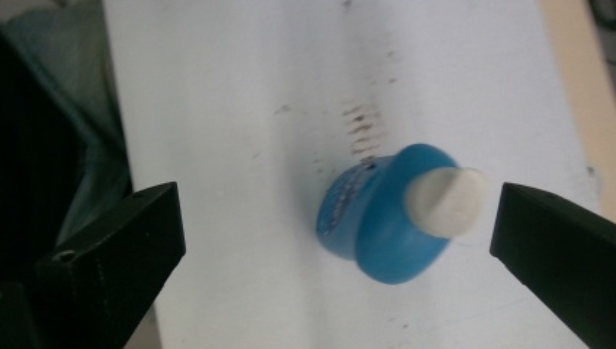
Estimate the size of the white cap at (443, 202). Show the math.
Real span: about 3.2 cm
Edge pixels: (440, 236), (448, 168)
Span in the image = sqrt((448 - 440)^2 + (236 - 168)^2) = 68 px
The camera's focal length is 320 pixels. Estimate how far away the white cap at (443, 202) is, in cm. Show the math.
Depth = focal length * real span / span in the image = 320 * 3.2 / 68 = 15.1 cm
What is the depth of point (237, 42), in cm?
33.6
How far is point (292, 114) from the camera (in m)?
0.334
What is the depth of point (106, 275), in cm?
6.3
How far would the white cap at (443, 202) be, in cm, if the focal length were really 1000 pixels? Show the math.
Depth = focal length * real span / span in the image = 1000 * 3.2 / 68 = 47.1 cm
